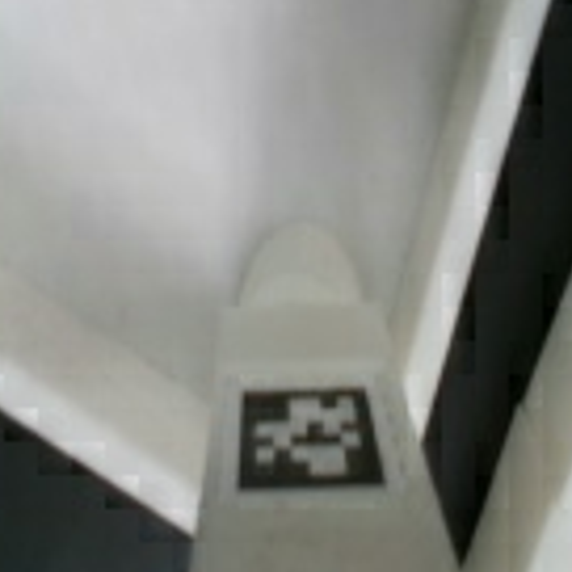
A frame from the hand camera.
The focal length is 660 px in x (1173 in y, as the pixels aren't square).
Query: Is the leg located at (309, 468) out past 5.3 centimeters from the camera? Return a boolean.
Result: True
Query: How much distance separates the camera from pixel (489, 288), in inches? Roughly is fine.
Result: About 6 inches
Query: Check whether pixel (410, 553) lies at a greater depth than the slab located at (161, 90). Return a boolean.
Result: False
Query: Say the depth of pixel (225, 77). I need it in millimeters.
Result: About 155 millimeters
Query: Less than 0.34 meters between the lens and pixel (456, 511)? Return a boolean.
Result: True
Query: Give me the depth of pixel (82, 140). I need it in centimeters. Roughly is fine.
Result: About 16 centimeters
